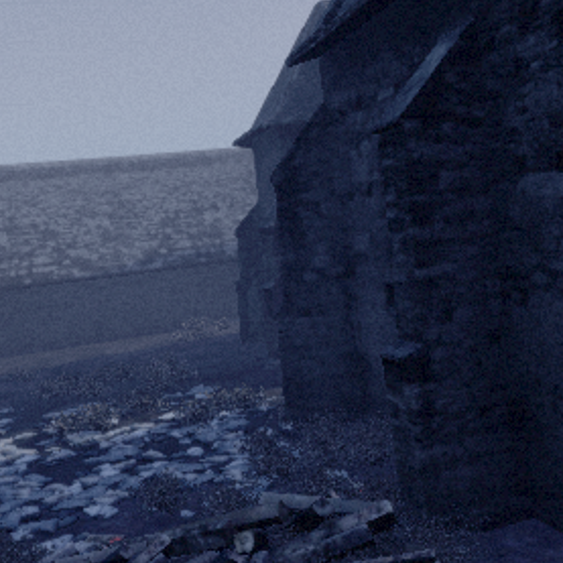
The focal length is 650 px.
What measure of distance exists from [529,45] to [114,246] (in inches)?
1008

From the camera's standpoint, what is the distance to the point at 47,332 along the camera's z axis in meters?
28.6

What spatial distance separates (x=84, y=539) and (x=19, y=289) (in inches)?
839

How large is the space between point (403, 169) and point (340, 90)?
450 centimetres

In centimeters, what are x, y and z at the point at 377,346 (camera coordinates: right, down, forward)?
(168, 110, 1193)

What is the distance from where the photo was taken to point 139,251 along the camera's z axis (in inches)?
1201

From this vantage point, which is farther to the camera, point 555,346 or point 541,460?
point 541,460

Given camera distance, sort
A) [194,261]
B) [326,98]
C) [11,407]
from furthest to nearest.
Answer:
[194,261]
[11,407]
[326,98]

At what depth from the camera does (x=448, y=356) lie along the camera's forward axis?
809 centimetres

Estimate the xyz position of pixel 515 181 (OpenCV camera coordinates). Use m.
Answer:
(2.79, -1.23, 7.88)

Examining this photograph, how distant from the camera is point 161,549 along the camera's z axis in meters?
7.70

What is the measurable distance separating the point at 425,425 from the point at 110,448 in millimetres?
7278

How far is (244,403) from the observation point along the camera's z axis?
1474 cm

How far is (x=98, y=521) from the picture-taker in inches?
383

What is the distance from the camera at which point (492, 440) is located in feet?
27.3

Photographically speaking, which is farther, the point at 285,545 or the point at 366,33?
the point at 366,33

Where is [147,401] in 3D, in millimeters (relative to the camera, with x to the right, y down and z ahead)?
(-3158, 2717, 15374)

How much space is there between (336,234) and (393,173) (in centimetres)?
435

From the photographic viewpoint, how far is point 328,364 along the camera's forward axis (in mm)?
12869

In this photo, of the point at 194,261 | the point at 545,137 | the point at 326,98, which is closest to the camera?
the point at 545,137

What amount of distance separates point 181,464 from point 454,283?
6.00m

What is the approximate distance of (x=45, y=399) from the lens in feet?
59.6

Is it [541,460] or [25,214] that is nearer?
[541,460]
